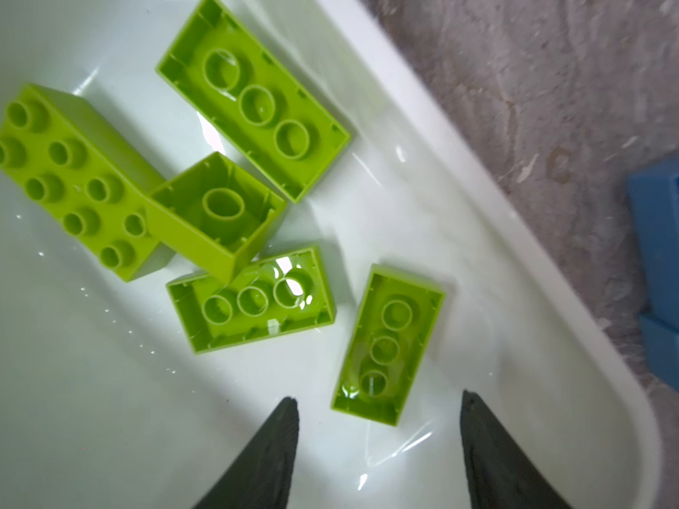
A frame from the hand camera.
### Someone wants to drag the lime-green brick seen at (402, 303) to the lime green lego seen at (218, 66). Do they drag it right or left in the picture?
left

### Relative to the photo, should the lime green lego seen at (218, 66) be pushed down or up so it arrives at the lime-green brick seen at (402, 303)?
down

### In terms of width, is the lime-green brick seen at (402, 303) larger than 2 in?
no

